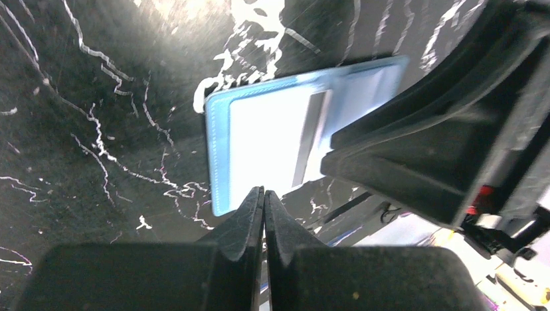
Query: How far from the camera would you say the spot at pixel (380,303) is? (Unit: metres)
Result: 0.03 m.
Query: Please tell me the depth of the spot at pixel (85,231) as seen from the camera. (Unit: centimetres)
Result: 16 cm.
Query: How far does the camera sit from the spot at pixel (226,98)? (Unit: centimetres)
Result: 16 cm.
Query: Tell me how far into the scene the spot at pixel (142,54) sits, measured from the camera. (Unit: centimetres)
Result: 12 cm.
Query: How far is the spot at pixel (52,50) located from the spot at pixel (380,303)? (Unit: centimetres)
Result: 13 cm.
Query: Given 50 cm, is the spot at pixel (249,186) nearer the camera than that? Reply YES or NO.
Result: YES.
